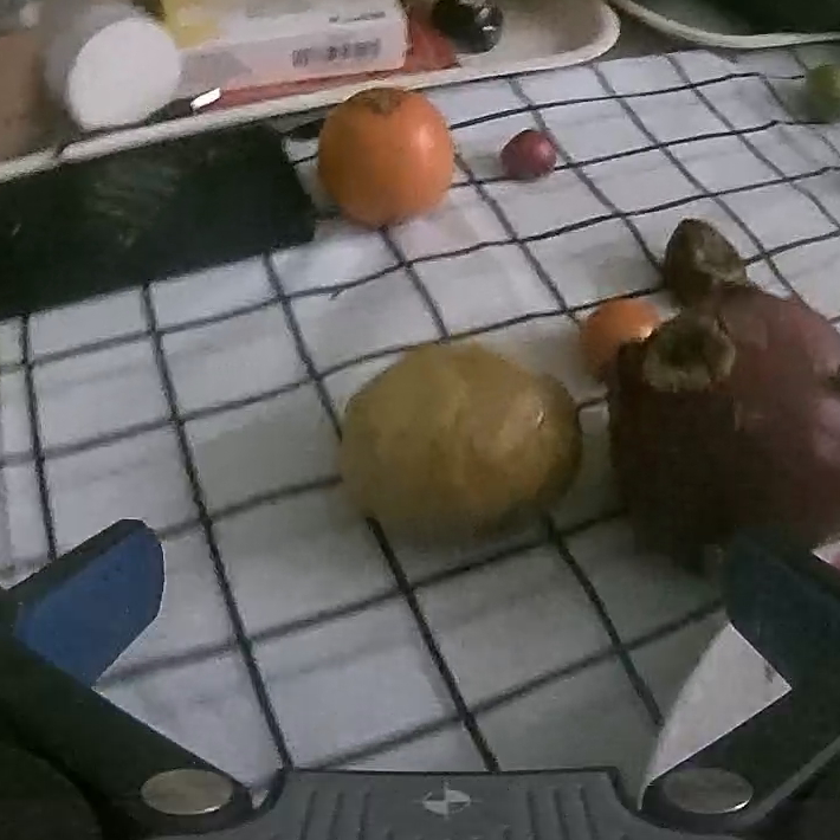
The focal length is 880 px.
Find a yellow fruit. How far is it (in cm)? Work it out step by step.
Position in the image: (458, 438)
Edge pixels: (340, 443), (582, 443)
Size in the image = 582 − 340 = 242 px
True size ≈ 6.3 cm
Distance = focal length × true size ÷ size in the image = 880 × 6.3 ÷ 242 = 22.9 cm
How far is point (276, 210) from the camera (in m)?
0.325
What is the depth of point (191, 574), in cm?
22.9
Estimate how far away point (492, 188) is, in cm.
35.4
